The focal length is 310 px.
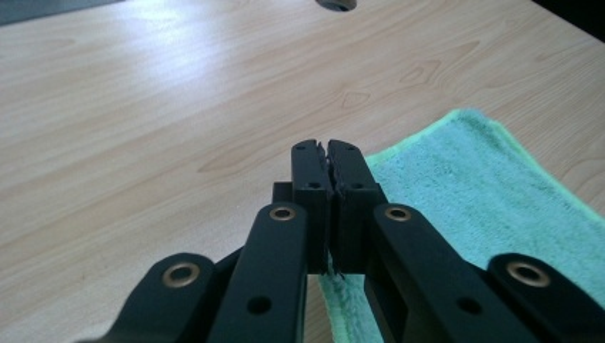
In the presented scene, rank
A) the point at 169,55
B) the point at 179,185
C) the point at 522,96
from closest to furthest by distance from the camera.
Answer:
the point at 179,185 < the point at 169,55 < the point at 522,96

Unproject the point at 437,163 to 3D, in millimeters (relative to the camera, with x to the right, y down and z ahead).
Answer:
(102, -6, 234)

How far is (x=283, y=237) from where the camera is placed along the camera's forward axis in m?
0.07

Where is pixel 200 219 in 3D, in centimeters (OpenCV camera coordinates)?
(-6.3, 2.9, 19.0)

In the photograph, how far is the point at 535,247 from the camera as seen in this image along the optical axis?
204mm

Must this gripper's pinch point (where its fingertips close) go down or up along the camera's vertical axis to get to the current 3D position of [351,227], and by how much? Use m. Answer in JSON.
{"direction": "down", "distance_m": 0.020}

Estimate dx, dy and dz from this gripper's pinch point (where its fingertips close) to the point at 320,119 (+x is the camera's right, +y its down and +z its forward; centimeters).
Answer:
(0.9, -3.7, 13.9)

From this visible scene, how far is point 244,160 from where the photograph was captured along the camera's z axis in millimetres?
217

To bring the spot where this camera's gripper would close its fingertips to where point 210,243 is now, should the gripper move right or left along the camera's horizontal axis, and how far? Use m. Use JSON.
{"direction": "left", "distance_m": 0.059}

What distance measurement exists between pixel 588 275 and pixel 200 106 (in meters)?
0.29

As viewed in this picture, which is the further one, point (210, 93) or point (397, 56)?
point (397, 56)

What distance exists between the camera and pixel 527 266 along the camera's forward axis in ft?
0.20

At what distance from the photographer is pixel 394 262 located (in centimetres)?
6.5

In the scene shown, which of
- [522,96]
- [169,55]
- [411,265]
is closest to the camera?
[411,265]

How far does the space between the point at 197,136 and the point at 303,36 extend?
0.15 m

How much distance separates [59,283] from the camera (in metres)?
0.16

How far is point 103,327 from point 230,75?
7.71 inches

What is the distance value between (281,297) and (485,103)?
0.30 metres

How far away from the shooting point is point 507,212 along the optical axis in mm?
217

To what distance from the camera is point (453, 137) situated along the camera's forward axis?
250 millimetres

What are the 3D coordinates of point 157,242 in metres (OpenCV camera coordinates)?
(-0.084, 0.041, 0.179)

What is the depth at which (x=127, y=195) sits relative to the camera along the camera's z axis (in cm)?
19.3

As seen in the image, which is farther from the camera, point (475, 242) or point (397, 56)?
point (397, 56)

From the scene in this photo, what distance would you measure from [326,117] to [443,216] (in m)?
0.11

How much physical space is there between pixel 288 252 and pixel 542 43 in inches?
16.99

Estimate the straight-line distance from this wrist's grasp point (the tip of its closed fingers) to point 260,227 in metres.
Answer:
0.04

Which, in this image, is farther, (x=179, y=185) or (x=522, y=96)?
(x=522, y=96)
